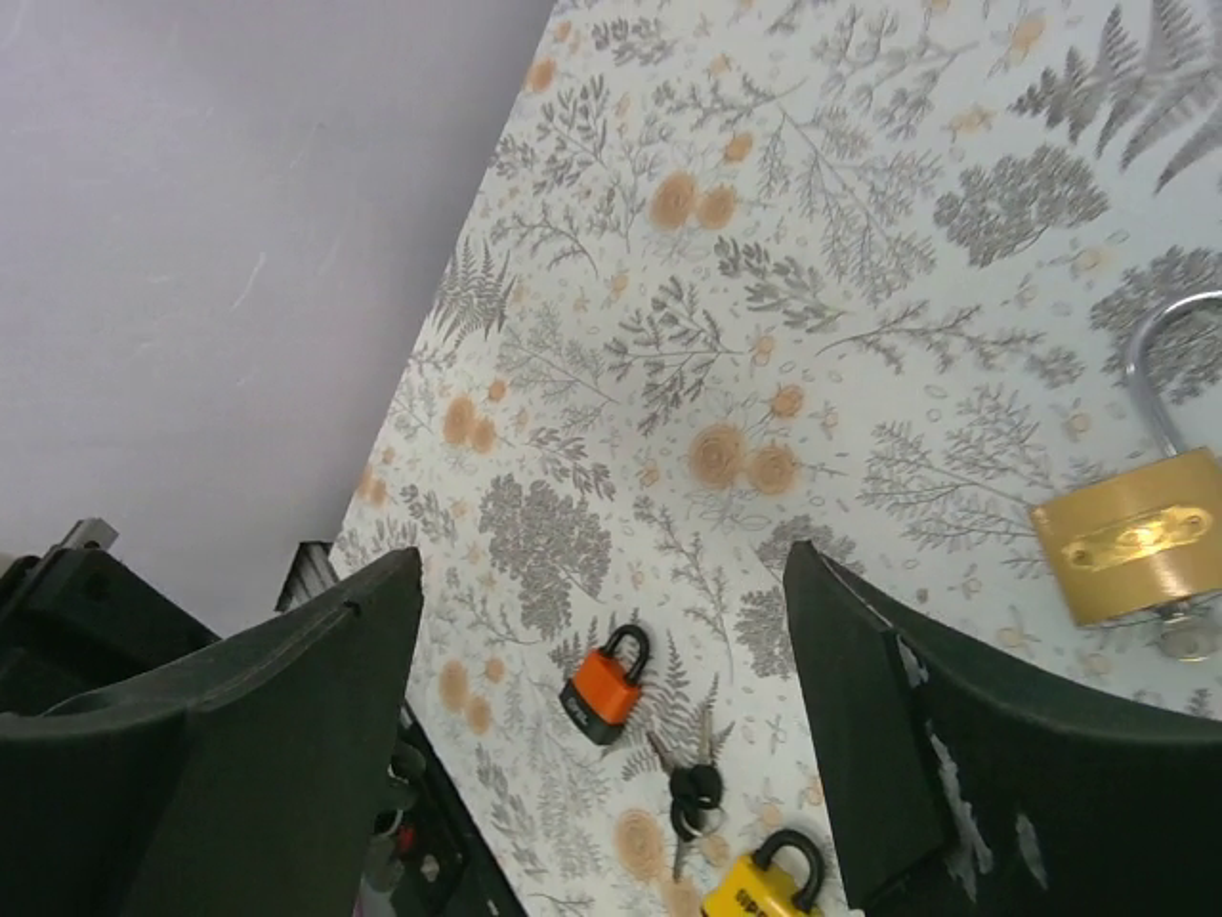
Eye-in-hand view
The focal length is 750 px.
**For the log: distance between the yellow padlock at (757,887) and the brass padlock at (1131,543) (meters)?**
Estimated: 0.231 meters.

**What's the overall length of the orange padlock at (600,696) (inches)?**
Best guess, 2.7 inches.

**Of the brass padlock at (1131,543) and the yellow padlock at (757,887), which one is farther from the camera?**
The yellow padlock sits farther back.

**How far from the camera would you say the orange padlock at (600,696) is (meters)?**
That's 0.459 meters.

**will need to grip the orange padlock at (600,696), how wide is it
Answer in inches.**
I'd say 1.6 inches.

